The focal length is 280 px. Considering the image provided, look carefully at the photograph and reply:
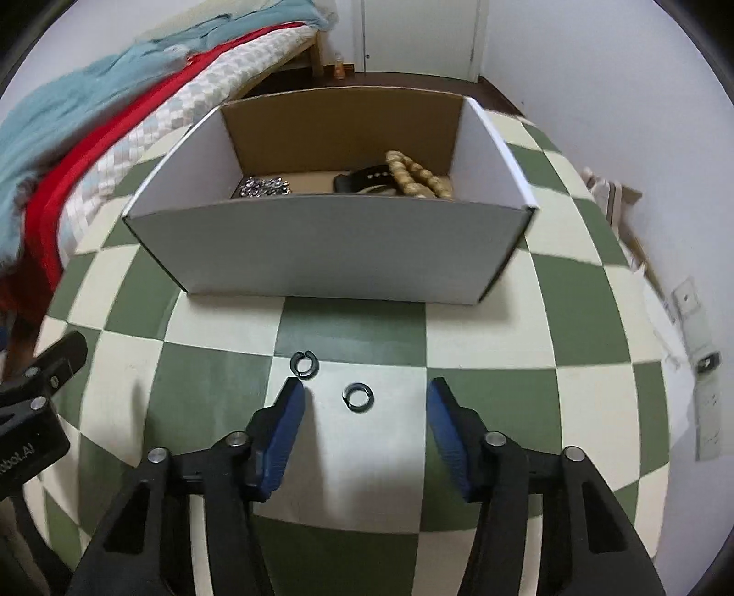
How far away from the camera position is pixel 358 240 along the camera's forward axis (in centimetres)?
10.8

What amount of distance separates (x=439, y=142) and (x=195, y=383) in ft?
0.72

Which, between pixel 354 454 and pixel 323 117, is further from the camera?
pixel 323 117

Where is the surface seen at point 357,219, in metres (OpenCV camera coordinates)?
(-0.003, -0.033, 0.097)

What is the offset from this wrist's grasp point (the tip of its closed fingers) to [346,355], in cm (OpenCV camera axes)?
(-1.0, -1.6, 0.5)

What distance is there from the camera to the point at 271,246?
112 mm

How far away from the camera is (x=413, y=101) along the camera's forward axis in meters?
0.15

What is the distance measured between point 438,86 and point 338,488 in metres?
2.09

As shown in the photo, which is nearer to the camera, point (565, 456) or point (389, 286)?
point (565, 456)

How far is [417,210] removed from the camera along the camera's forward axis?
3.58 inches

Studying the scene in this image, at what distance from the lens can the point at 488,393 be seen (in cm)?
12.4

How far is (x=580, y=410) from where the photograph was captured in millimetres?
115

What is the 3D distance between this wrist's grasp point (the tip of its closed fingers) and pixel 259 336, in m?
0.06

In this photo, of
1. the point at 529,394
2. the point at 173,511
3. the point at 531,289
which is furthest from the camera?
the point at 531,289

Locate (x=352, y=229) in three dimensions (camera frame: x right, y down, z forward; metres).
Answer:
(-0.005, -0.031, 0.102)

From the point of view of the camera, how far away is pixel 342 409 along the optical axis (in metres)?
0.12

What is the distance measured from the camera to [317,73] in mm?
1506

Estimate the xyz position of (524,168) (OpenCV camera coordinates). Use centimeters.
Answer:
(15.0, -13.5, 21.0)

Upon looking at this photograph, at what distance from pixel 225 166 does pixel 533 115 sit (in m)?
1.54

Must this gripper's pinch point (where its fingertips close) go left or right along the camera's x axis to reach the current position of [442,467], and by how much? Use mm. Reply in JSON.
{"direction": "right", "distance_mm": 33}

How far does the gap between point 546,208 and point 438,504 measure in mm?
220

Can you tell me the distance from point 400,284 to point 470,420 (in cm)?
7.2

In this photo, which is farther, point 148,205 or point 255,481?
point 148,205

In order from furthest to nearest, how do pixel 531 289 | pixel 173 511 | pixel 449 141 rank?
pixel 449 141 > pixel 531 289 > pixel 173 511

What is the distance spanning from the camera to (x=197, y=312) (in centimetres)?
14.7

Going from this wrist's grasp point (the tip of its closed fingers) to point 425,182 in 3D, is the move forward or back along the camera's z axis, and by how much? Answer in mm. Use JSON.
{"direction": "forward", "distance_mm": 57}

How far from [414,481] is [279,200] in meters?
0.12
